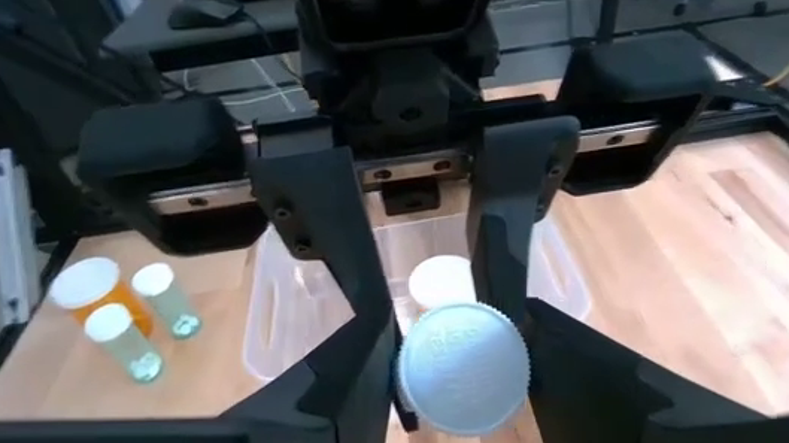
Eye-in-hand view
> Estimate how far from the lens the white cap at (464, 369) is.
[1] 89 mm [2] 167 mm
[1]
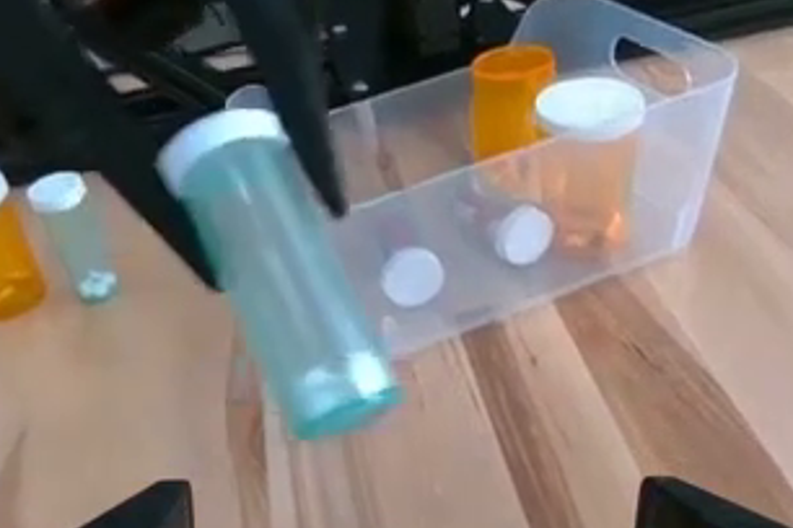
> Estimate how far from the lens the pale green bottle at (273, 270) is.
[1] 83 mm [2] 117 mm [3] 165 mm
[3]
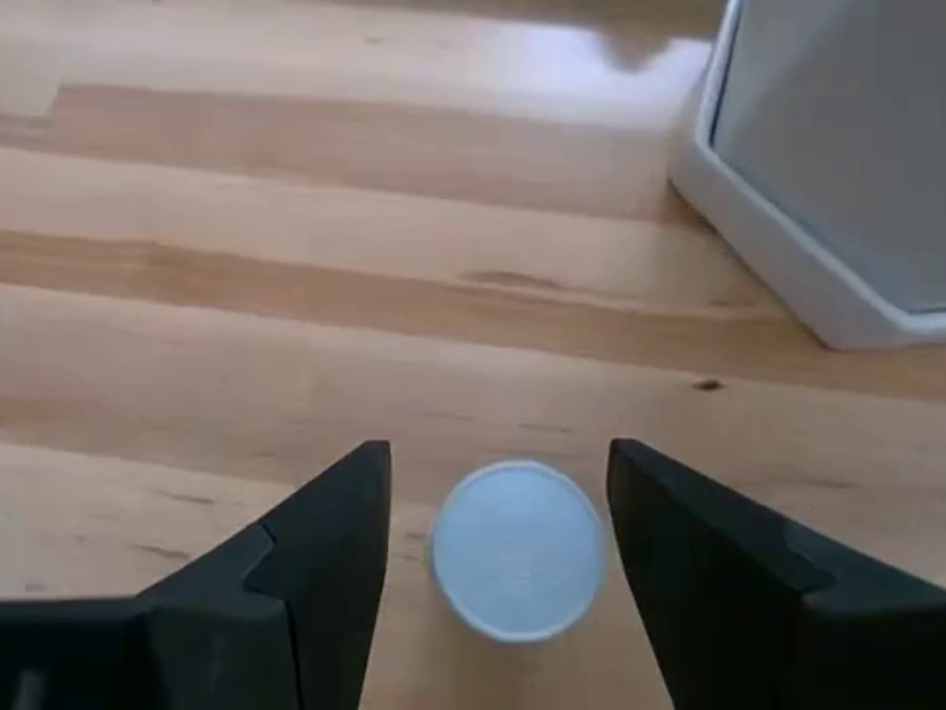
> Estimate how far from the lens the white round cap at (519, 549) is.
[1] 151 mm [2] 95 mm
[2]
